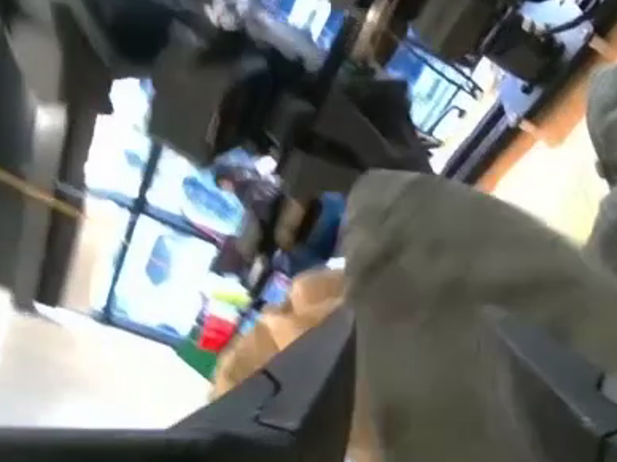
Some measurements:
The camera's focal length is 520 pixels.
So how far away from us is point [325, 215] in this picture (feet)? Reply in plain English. Maybe 1.1 feet.
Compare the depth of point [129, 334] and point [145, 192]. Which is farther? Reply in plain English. Point [129, 334] is the more distant one.
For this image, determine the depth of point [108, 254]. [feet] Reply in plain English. 14.3 feet from the camera.
